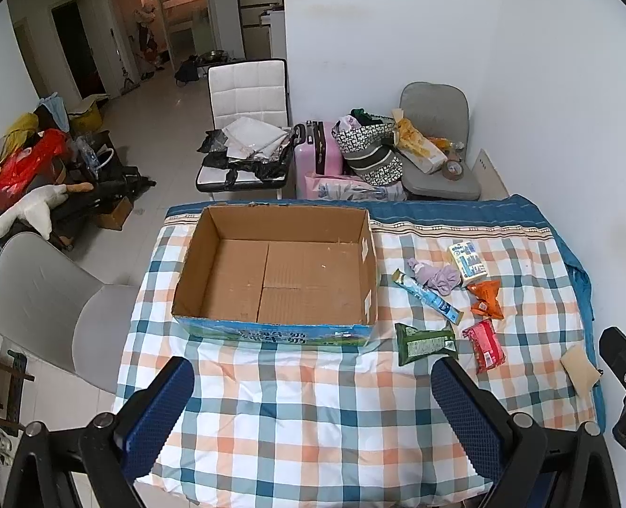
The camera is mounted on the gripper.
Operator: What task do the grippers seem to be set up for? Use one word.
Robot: Packing
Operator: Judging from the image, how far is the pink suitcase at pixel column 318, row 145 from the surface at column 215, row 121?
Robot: About 57.9cm.
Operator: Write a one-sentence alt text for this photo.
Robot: Two dark robot grippers reach over a table with a checked cloth, where an empty cardboard box sits beside a few small packets and other items.
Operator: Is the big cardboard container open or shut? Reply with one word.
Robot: Open
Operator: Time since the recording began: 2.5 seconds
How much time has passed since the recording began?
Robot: 2.5 seconds
